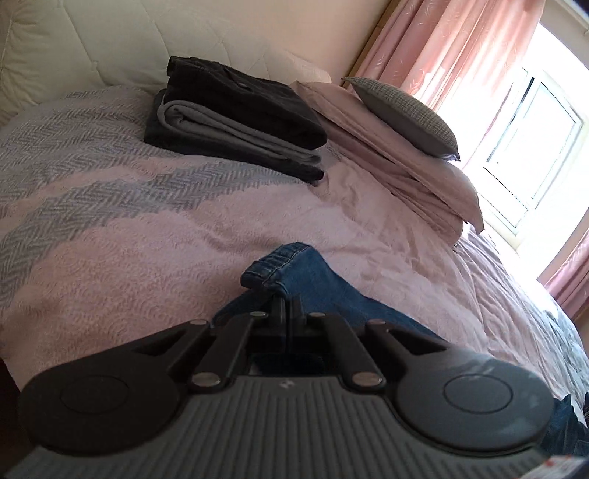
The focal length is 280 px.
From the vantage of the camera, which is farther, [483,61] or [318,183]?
[483,61]

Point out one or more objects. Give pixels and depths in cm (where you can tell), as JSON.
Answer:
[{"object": "pink-and-grey herringbone bedspread", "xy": [110, 206], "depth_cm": 18.5}, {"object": "dark blue denim pants", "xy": [316, 284]}, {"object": "grey cushion", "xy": [405, 118], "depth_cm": 71.6}]

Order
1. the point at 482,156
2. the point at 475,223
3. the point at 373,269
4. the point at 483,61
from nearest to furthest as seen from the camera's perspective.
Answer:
the point at 373,269, the point at 475,223, the point at 483,61, the point at 482,156

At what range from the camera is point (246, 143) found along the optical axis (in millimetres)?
405

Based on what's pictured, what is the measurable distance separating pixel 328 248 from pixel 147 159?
23.8cm

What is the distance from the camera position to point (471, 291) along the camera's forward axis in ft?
1.677

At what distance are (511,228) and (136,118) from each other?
292.0cm

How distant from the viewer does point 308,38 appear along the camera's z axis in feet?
3.706

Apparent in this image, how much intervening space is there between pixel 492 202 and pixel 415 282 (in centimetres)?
246.9

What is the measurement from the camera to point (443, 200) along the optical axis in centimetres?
68.3

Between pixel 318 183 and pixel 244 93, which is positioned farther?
pixel 318 183

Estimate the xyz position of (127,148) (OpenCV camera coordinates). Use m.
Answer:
(-0.186, -0.102, 0.273)

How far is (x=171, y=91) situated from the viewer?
33.0cm

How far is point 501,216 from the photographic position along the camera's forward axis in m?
2.051

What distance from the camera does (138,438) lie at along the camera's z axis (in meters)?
0.038

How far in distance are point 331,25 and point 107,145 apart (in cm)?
146.4

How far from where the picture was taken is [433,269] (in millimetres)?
476

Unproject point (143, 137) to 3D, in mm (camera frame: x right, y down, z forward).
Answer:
(-195, -133, 322)
